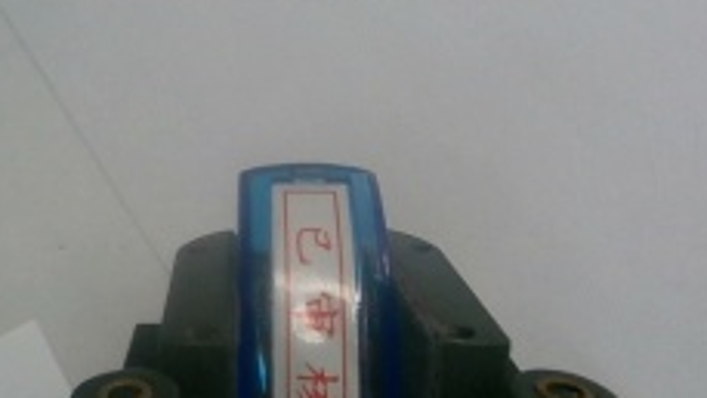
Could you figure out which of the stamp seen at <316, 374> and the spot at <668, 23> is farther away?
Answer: the spot at <668, 23>
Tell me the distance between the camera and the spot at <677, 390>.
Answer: 18.6 cm
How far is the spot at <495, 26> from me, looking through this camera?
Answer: 25.0 cm
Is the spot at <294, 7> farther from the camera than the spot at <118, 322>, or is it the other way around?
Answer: the spot at <294, 7>
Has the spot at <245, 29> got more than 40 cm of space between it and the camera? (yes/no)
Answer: no
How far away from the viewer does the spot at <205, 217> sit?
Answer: 19.9 cm
